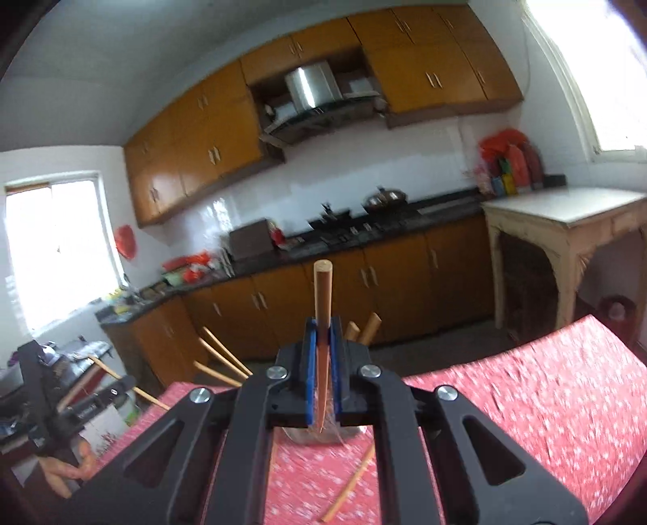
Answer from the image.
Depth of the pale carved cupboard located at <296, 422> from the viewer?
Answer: I can't tell, because I don't see any pale carved cupboard.
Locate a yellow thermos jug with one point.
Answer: I don't see a yellow thermos jug.
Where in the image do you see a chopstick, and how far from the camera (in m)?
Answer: <323, 294>, 0.10 meters
